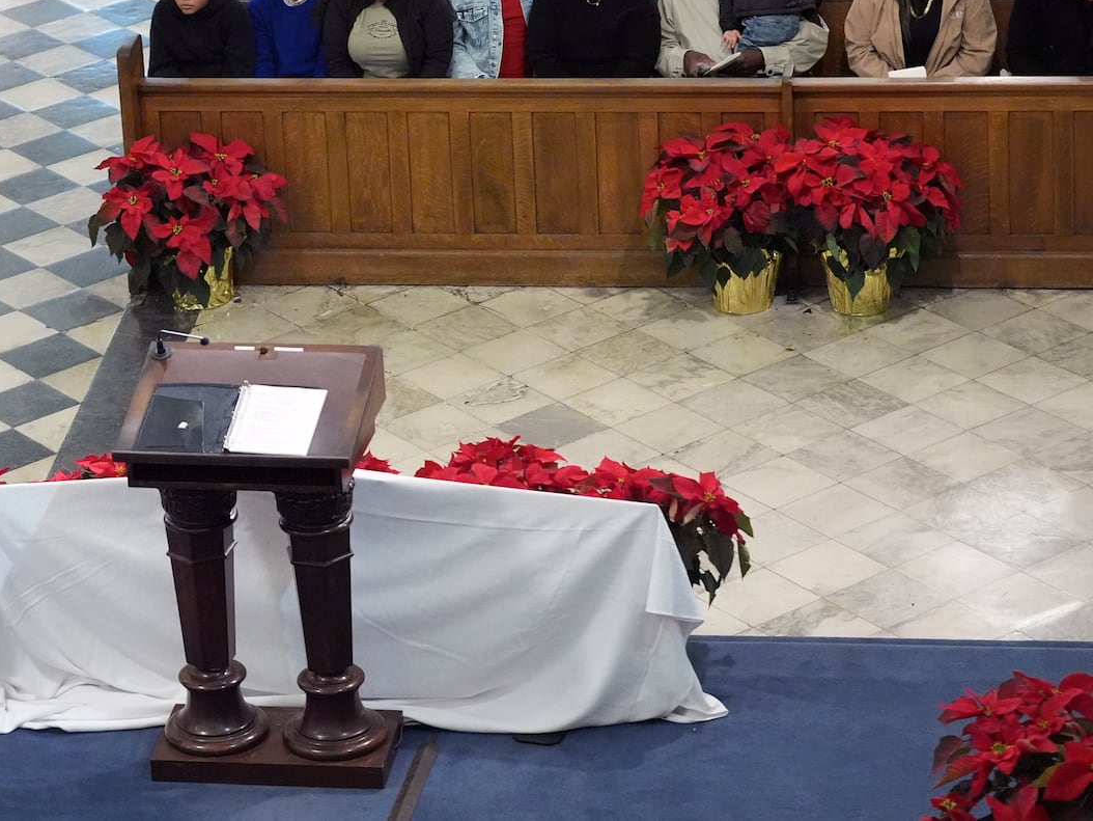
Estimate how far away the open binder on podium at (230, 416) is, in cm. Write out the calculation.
Opposite edges: (144, 416), (318, 422)
Physical span ≈ 36.4 cm
Span in the image = sqrt((318 - 144)^2 + (422 - 416)^2) = 174 px
Focal length ≈ 4640 px
Distance = focal length * physical span / span in the image = 4640 * 36.4 / 174 = 970.7 cm
